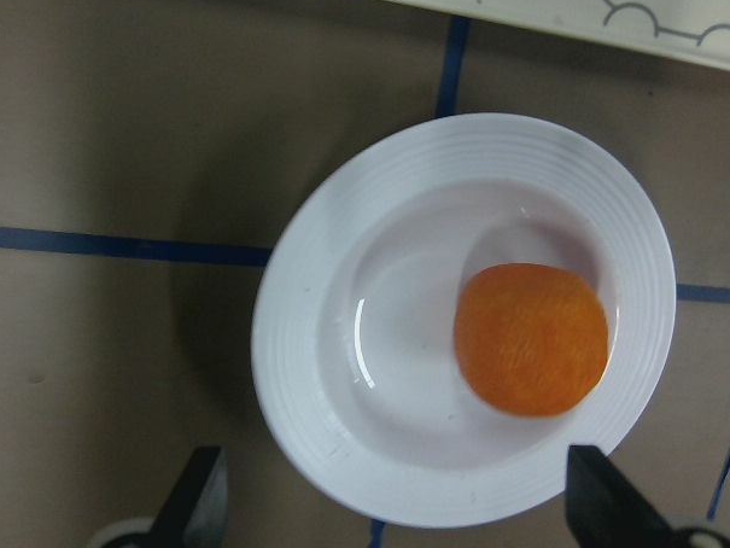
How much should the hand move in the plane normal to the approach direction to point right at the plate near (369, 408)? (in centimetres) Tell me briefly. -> It's 0.1 centimetres to the left and 3.6 centimetres down.
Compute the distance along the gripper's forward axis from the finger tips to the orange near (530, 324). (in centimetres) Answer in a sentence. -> The gripper's remaining advance to be level with the orange near (530, 324) is 8.7 centimetres.
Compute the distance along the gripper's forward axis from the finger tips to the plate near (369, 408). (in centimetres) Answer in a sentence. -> The gripper's remaining advance to be level with the plate near (369, 408) is 13.4 centimetres.
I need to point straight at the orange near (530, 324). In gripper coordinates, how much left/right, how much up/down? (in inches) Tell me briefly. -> You'd move 2.6 inches to the right and 0.8 inches up.
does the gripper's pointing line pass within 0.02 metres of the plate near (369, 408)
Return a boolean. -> false
